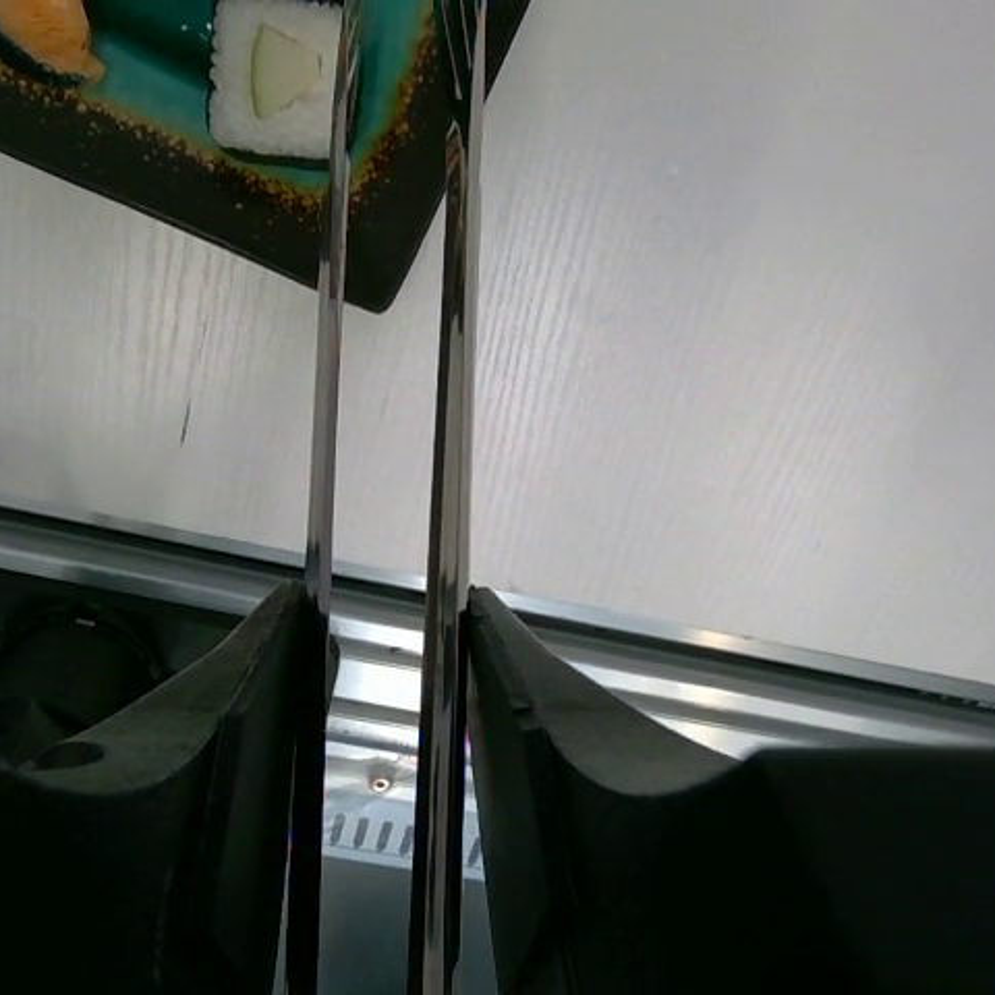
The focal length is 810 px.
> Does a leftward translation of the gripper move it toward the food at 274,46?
Yes
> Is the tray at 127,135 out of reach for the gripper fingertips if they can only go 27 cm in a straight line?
No
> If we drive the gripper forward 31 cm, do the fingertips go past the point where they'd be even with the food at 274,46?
Yes
